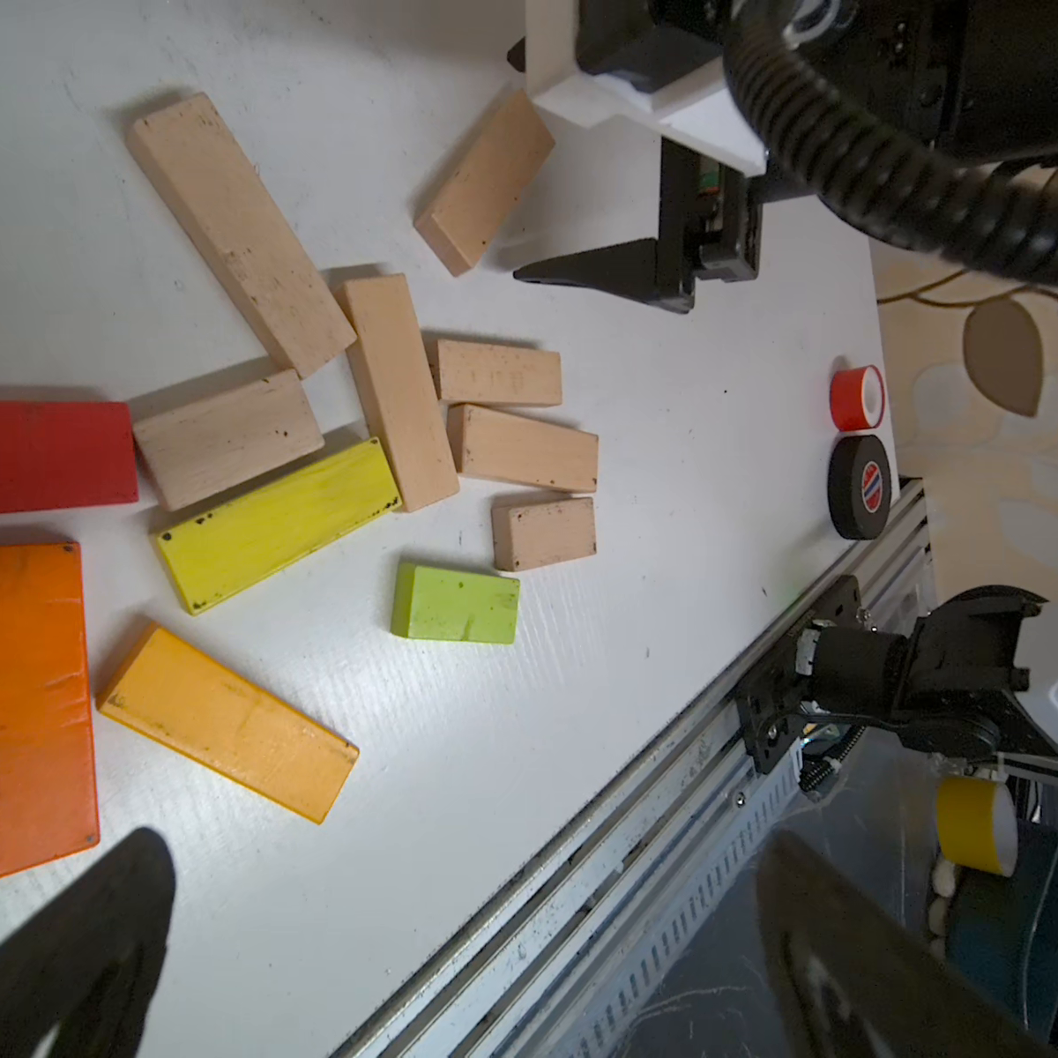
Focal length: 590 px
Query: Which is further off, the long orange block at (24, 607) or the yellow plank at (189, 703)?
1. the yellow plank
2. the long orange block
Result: 1
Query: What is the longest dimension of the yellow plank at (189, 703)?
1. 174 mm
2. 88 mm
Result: 2
